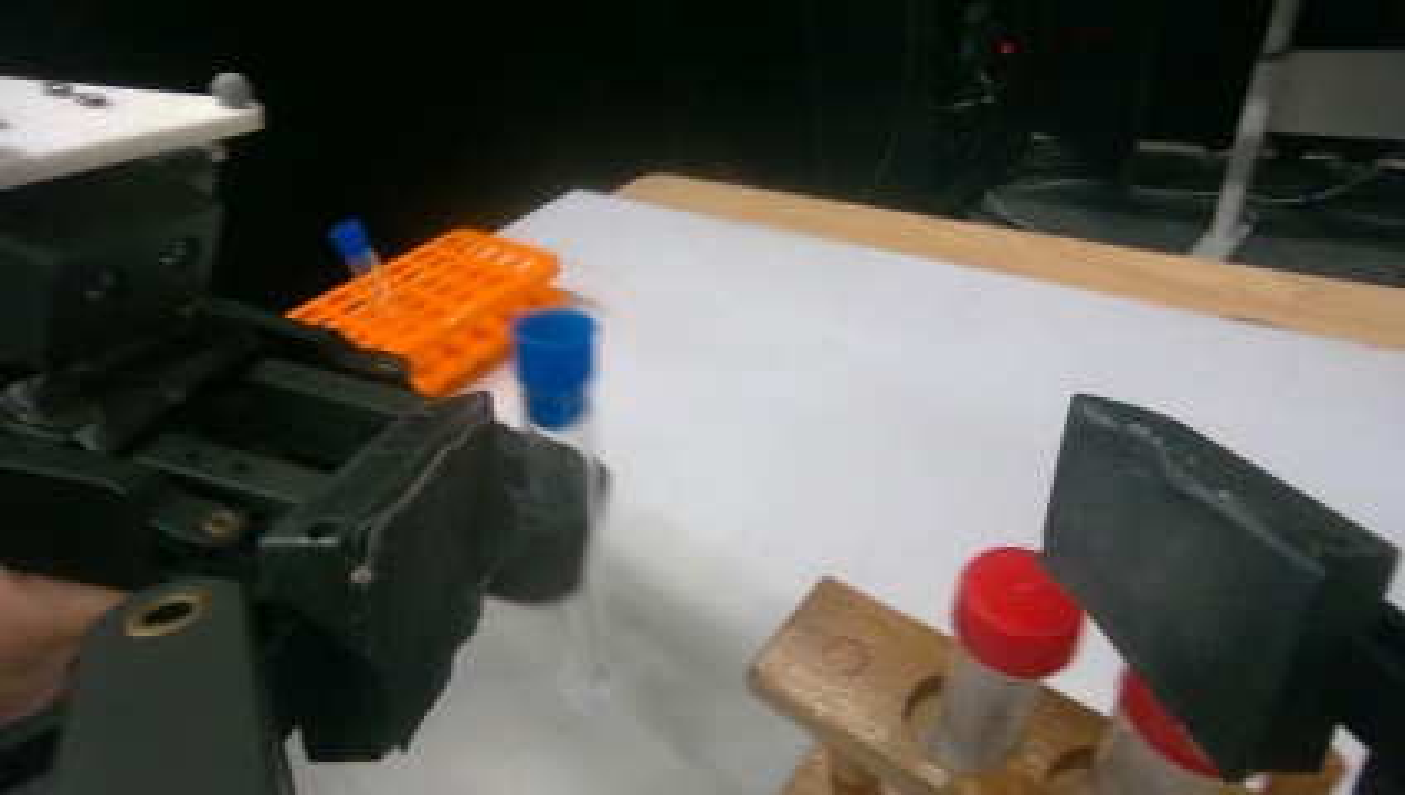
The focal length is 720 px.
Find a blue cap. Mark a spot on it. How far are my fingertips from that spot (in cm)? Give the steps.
Where the fingertips would meet: pixel (758, 439), depth ≈ 11.2 cm
Blue cap: pixel (555, 332), depth ≈ 13.4 cm
Ahead = object depth − fingertip depth = 13.4 − 11.2 = 2.2 cm
Right of the fingertips ≈ -3.6 cm
Down from the fingertips ≈ -1.8 cm
Total distance = √(ahead² + right² + down²) = √(2.2² + (-3.6)² + (-1.8)²) = 4.6 cm
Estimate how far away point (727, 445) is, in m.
0.365
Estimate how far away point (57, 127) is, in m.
0.137
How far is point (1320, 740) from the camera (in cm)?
5.8
